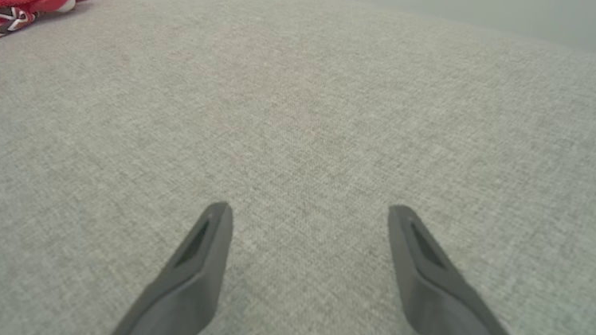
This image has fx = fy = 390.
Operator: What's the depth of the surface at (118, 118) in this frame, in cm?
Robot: 18.5
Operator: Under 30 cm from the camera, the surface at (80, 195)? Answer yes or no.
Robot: Yes
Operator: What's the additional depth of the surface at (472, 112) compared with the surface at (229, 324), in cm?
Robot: 6.9
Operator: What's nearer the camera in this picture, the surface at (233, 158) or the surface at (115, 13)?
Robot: surface at (233, 158)
